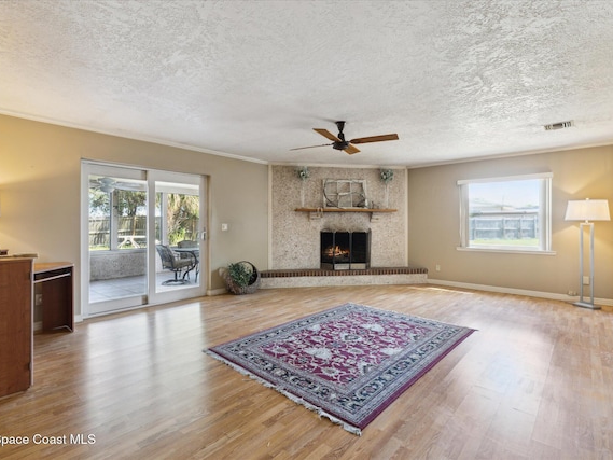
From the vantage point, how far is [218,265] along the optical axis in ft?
18.1

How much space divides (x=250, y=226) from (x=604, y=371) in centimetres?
503

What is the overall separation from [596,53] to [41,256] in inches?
225

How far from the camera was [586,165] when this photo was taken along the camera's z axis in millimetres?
5073

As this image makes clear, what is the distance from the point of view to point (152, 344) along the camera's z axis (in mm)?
3163

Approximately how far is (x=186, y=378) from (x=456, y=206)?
18.8 ft

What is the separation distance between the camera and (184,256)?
5173mm

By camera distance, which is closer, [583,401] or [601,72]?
[583,401]

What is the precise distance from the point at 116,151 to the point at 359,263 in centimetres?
482

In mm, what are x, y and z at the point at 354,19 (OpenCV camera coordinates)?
(297, -1300, 1940)

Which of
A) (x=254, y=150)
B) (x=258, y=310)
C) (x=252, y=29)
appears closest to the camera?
(x=252, y=29)

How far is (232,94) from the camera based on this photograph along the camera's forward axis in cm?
300

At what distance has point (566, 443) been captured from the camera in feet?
5.94

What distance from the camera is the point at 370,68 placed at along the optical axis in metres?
2.54

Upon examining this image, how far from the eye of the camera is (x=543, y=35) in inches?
84.3

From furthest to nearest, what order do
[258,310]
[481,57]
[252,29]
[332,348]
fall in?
[258,310]
[332,348]
[481,57]
[252,29]

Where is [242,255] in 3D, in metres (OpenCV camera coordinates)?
(-1.22, 0.49, 5.89)

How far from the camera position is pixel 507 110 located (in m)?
3.56

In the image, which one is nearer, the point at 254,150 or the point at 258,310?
the point at 258,310

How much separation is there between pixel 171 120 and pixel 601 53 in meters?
4.05

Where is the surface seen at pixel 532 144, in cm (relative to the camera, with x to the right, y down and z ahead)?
(357, -135, 508)

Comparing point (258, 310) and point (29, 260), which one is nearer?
point (29, 260)

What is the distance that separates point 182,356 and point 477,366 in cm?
265
